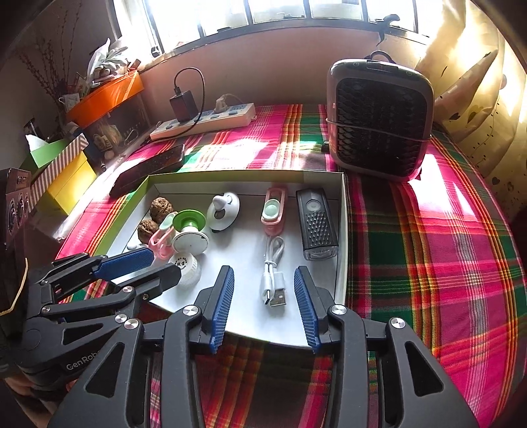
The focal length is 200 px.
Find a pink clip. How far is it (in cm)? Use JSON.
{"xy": [273, 216], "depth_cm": 17.0}
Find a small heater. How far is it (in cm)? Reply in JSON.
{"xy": [379, 104], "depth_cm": 14.3}
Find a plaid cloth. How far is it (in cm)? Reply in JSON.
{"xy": [434, 259], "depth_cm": 13.4}
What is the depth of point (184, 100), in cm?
35.8
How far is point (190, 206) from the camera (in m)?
0.23
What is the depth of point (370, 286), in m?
0.14
